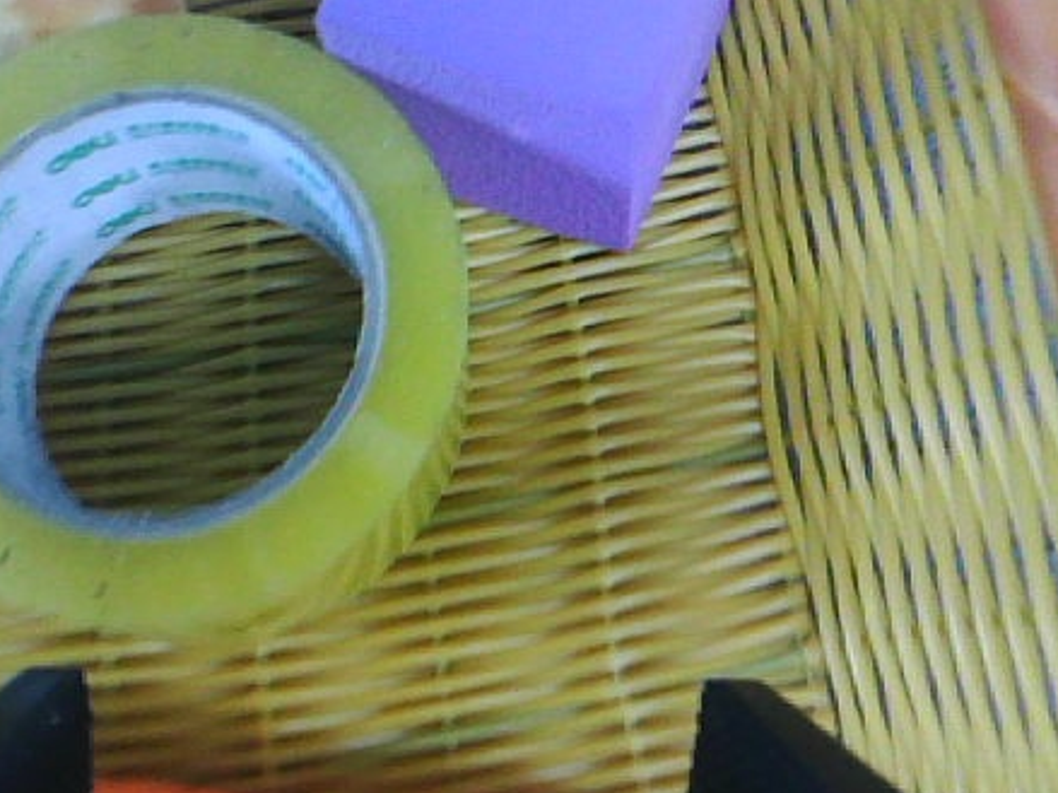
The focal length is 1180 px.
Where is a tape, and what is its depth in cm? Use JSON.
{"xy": [138, 124], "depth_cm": 22.2}
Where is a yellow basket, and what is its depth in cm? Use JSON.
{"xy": [827, 444], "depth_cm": 22.5}
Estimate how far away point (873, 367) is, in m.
0.216
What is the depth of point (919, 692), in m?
0.205
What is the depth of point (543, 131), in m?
0.202
